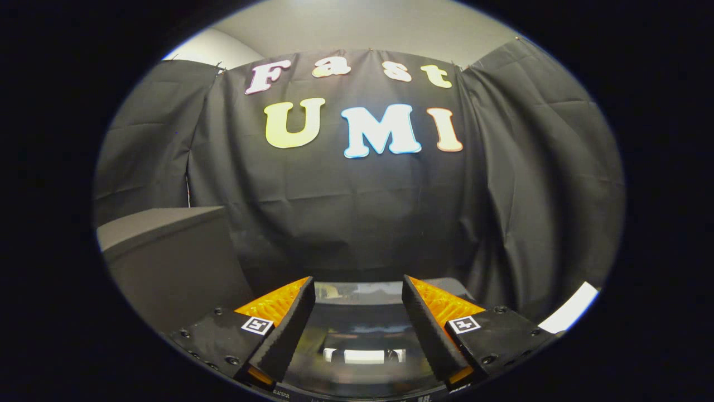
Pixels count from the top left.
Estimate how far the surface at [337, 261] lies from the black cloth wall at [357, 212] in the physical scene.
27.2 centimetres

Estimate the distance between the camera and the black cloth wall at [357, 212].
79.7 centimetres

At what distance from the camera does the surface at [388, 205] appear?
80.6 centimetres

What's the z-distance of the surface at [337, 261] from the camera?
79.4 centimetres

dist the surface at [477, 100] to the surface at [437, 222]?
92.6 centimetres

